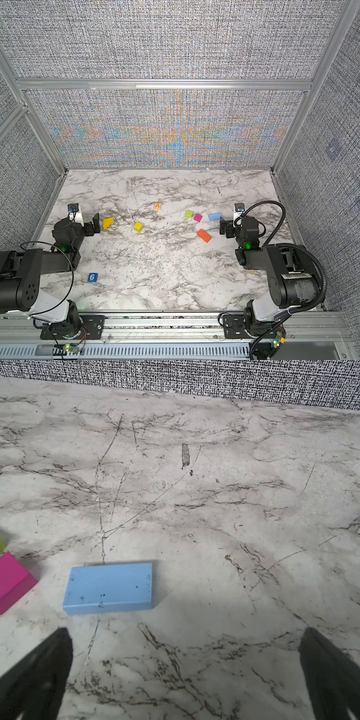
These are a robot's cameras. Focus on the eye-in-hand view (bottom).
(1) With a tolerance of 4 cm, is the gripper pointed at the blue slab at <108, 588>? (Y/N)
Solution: N
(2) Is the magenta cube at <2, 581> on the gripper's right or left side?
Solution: Left
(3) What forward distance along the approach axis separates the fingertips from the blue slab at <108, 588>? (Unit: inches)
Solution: 2.5 in
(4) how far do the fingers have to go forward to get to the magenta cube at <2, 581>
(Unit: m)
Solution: 0.068 m
